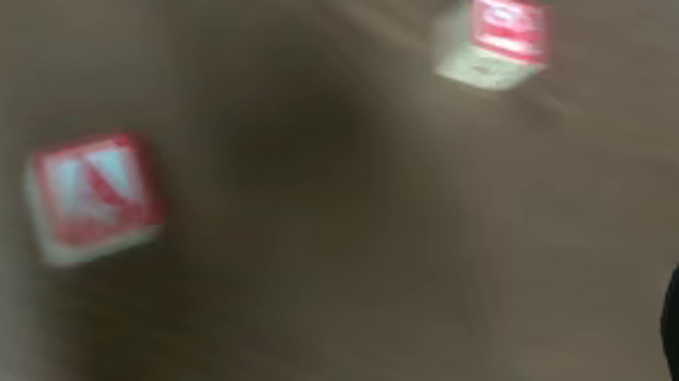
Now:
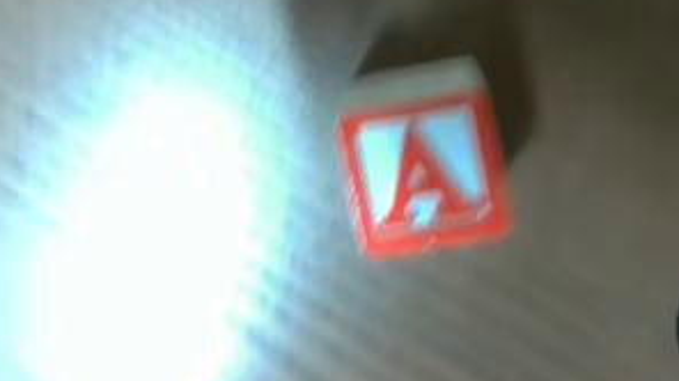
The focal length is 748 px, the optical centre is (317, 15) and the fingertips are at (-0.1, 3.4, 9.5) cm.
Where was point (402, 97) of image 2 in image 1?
[79, 148]
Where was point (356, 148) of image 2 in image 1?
[50, 173]
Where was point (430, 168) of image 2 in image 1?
[104, 185]
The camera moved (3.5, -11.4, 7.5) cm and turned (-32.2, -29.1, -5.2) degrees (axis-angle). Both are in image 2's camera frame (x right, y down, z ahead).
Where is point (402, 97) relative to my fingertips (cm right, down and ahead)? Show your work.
Same point in image 1: (79, 148)
Lens distortion: small
Corrected for the turn = (79, 148) rotated by (32.2, 29.1, 5.2) degrees = (485, -302)
Disparity in y = -302 - 97 = -399 px
Pixels from centre = -302 - 15 = -317 px
Depth = (focal length * move down - pixels from centre * move ahead) / disparity = (748 * (-11.4) - (-317) * 7.5) / (-399) = (-8527.2 - (-2377.5)) / (-399) = -6149.7 / (-399) = 15.4 cm
Right of the camera = (x - centre x) * depth / focal length = (402 - 317) * 15.4 / 748 = 1.8 cm
Down from the camera = (y - centre y) * depth / focal length = (97 - 15) * 15.4 / 748 = 1.7 cm
From the fingertips = (right, down, depth) - fingertips = (1.8, 1.7, 15.4) - (-0.1, 3.4, 9.5) = (1.9, -1.7, 5.9) cm
Would the fingertips close on that exact spot? no
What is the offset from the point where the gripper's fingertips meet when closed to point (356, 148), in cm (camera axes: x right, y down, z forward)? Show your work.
Same point in image 1: (50, 173)
Lens distortion: small
Corrected for the turn = (50, 173) rotated by (32.2, 29.1, 5.2) degrees = (455, -276)
Disparity in y = -276 - 148 = -424 px
Pixels from centre = -276 - 15 = -291 px
Depth = (focal length * move down - pixels from centre * move ahead) / disparity = (748 * (-11.4) - (-291) * 7.5) / (-424) = (-8527.2 - (-2182.5)) / (-424) = -6344.7 / (-424) = 15.0 cm
Right of the camera = (x - centre x) * depth / focal length = (356 - 317) * 15.0 / 748 = 0.8 cm
Down from the camera = (y - centre y) * depth / focal length = (148 - 15) * 15.0 / 748 = 2.7 cm
From the fingertips = (right, down, depth) - fingertips = (0.8, 2.7, 15.0) - (-0.1, 3.4, 9.5) = (0.9, -0.7, 5.5) cm
Would the fingertips close on that exact spot? no
